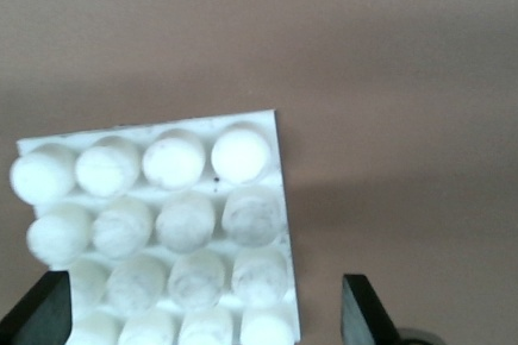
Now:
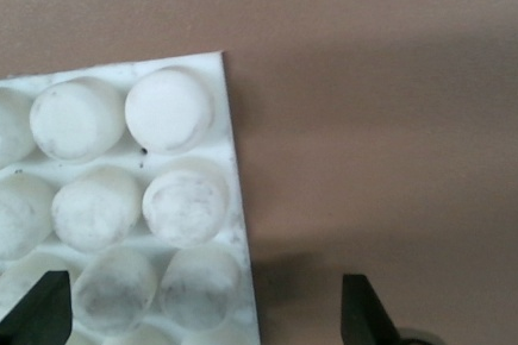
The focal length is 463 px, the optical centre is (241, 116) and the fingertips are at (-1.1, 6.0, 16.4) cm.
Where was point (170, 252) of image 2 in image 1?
[241, 252]
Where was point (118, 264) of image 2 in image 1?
[202, 261]
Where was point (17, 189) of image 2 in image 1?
[130, 210]
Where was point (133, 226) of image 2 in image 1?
[213, 234]
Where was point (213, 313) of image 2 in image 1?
[271, 294]
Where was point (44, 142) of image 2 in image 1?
[154, 179]
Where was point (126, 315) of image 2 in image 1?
[209, 297]
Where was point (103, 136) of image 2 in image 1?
[195, 174]
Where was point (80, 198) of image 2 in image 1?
[179, 217]
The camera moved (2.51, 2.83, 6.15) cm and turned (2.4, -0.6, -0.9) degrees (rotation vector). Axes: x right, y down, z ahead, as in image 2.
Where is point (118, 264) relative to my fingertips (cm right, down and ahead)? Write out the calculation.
In image 1: (202, 261)
Lens distortion: small
With the camera's turn undone = (202, 261) rotated by (-2.4, 0.6, 0.9) degrees = (204, 282)
Shift in x = 204 - 118 = 86 px
Pixels from centre = 204 - 241 = -37 px
Depth = (focal length * move right - pixels from centre * move ahead) / shift = (463 * 2.51 - (-37) * 6.15) / 86 = (1162.13 - (-227.55)) / 86 = 1389.68 / 86 = 16.2 cm
Right of the camera = (x - centre x) * depth / focal length = (118 - 241) * 16.2 / 463 = -4.3 cm
Down from the camera = (y - centre y) * depth / focal length = (264 - 116) * 16.2 / 463 = 5.2 cm
Offset = (right, down, depth) - fingertips = (-4.3, 5.2, 16.2) - (-1.1, 6.0, 16.4) = (-3.2, -0.8, -0.2) cm
Between the fingers? maybe
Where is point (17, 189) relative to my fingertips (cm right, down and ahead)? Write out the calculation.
In image 1: (130, 210)
Lens distortion: small
With the camera's turn undone = (130, 210) rotated by (-2.4, 0.6, 0.9) degrees = (132, 228)
Shift in x = 132 - 17 = 115 px
Pixels from centre = 132 - 241 = -109 px
Depth = (focal length * move right - pixels from centre * move ahead) / shift = (463 * 2.51 - (-109) * 6.15) / 115 = (1162.13 - (-670.35)) / 115 = 1832.48 / 115 = 15.9 cm
Right of the camera = (x - centre x) * depth / focal length = (17 - 241) * 15.9 / 463 = -7.7 cm
Down from the camera = (y - centre y) * depth / focal length = (189 - 116) * 15.9 / 463 = 2.5 cm
Offset = (right, down, depth) - fingertips = (-7.7, 2.5, 15.9) - (-1.1, 6.0, 16.4) = (-6.6, -3.5, -0.5) cm
Between the fingers? no
